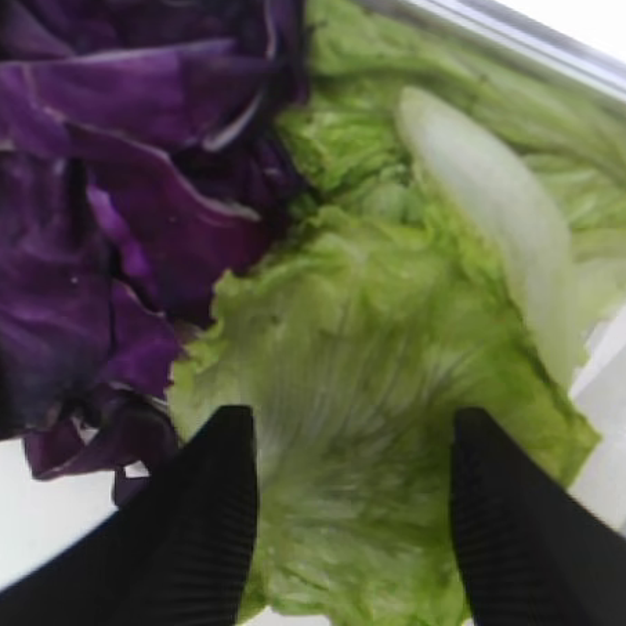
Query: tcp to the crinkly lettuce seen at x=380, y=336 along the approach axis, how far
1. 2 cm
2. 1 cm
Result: 2. 1 cm
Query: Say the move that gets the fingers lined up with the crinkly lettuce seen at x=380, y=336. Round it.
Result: right: 0 cm, up: 2 cm
